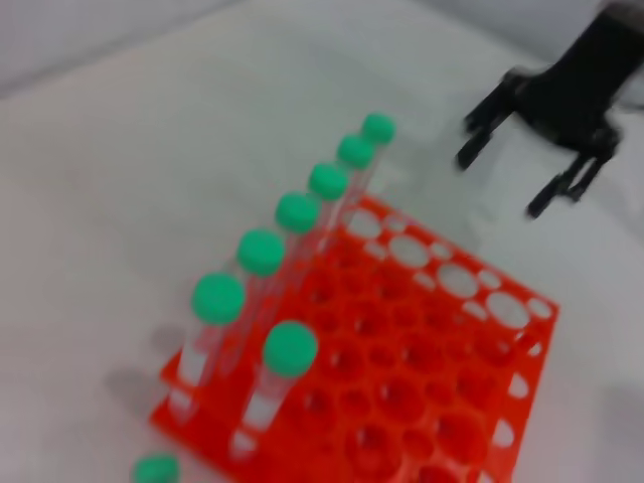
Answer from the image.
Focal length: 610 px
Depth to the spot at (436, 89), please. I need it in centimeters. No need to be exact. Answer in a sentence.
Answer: The camera sees the spot at (436, 89) at a depth of 68 cm.
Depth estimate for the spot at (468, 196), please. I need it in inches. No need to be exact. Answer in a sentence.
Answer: The estimated depth of the spot at (468, 196) from the camera is 22 in.
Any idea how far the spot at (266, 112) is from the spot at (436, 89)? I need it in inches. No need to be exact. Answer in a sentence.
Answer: distance from the spot at (266, 112) to the spot at (436, 89) is roughly 9 in
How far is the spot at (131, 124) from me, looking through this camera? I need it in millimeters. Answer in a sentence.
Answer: The estimated depth of the spot at (131, 124) from the camera is 485 mm.
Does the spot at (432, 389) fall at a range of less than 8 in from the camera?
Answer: No.
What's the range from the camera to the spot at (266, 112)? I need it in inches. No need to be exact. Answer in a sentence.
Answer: Looking through the camera, the spot at (266, 112) is about 22 in away.
